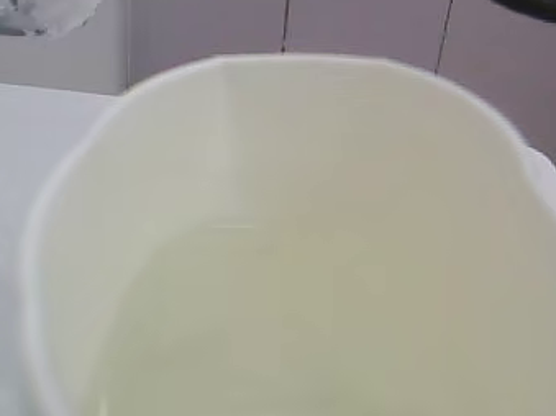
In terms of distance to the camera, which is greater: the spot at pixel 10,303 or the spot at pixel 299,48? spot at pixel 299,48
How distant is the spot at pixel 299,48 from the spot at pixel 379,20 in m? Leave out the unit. 0.20
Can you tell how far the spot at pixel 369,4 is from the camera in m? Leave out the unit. 1.89
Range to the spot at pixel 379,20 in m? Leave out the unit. 1.90
